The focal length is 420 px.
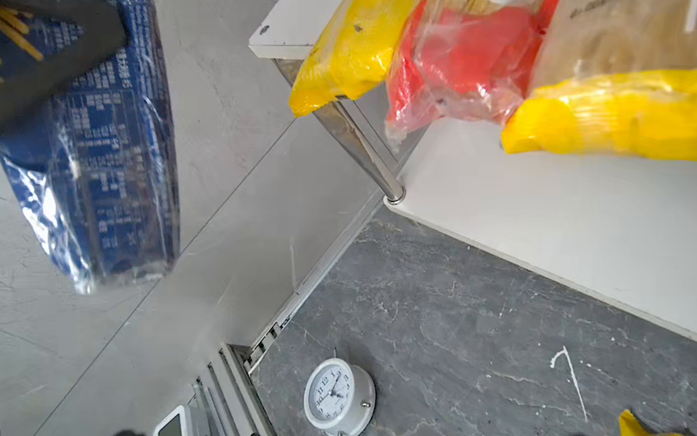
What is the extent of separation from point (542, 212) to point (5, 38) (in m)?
0.466

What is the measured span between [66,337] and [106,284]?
0.537 m

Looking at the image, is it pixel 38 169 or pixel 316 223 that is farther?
pixel 316 223

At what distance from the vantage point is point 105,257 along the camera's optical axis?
0.603 feet

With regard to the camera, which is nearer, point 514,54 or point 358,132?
point 514,54

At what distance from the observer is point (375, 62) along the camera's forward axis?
223mm

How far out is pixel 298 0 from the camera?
0.411 metres

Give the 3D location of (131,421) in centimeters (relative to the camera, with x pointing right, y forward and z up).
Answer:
(-36.9, 73.1, -32.3)

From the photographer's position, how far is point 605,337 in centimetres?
43.2

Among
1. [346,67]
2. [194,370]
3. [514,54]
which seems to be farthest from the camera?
[194,370]

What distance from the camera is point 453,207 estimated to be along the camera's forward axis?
540 mm

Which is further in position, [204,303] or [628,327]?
[204,303]

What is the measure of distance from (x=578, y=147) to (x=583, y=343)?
371 millimetres

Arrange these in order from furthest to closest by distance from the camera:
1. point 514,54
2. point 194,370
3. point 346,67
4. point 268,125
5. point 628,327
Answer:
point 194,370 → point 268,125 → point 628,327 → point 346,67 → point 514,54

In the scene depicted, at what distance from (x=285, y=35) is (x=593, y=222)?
1.155ft

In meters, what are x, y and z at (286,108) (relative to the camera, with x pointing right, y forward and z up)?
(-0.095, 0.645, 0.158)

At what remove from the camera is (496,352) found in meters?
0.487

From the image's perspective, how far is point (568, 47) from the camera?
140mm

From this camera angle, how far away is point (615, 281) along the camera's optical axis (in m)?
0.391

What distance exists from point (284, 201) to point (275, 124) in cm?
12.5

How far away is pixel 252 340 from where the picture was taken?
31.35 inches

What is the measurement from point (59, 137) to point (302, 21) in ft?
0.853

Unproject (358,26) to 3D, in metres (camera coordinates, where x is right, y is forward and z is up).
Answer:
(0.006, 0.234, 0.100)
